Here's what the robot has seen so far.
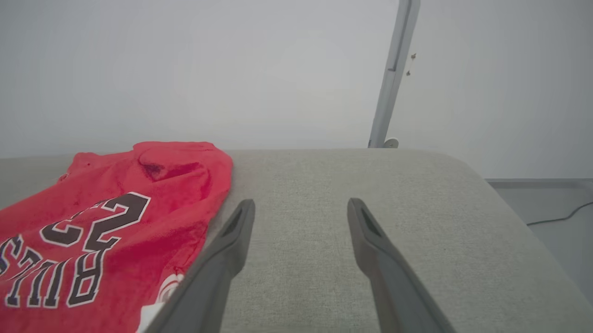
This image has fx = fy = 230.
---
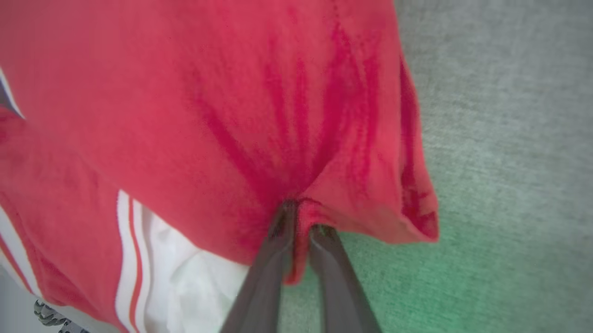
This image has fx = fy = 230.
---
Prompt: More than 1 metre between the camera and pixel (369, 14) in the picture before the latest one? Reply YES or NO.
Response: NO

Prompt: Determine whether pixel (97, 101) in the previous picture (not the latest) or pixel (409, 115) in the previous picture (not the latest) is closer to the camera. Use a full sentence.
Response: Between pixel (409, 115) in the previous picture (not the latest) and pixel (97, 101) in the previous picture (not the latest), the nearer to the camera turns out to be pixel (97, 101) in the previous picture (not the latest).

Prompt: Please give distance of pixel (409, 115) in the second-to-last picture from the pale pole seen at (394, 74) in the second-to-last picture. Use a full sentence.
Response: Going straight from pixel (409, 115) in the second-to-last picture to the pale pole seen at (394, 74) in the second-to-last picture covers 0.132 metres.

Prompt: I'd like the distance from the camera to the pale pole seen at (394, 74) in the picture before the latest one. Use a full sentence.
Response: The range from the camera to the pale pole seen at (394, 74) in the picture before the latest one is 0.536 metres.

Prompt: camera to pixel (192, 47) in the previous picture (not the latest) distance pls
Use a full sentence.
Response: The camera is separated from pixel (192, 47) in the previous picture (not the latest) by 0.450 metres.

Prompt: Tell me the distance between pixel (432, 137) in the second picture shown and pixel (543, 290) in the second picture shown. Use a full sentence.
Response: The 3D distance between pixel (432, 137) in the second picture shown and pixel (543, 290) in the second picture shown comes to 0.063 metres.

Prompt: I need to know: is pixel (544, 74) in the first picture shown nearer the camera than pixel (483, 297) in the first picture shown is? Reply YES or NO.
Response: NO

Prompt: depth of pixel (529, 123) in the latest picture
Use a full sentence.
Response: Relative to the camera, pixel (529, 123) in the latest picture sits at a depth of 0.064 metres.

